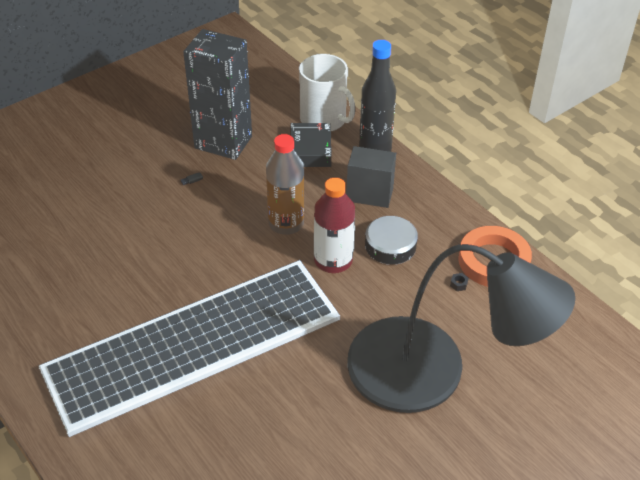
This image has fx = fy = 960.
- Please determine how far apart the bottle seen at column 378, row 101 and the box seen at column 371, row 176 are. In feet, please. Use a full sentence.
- Measured in 3D, the distance from the bottle seen at column 378, row 101 to the box seen at column 371, row 176 is 0.4 feet.
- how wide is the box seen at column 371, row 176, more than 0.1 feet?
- Yes
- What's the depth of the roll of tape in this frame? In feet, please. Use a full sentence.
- The roll of tape is at a depth of 5.2 feet.
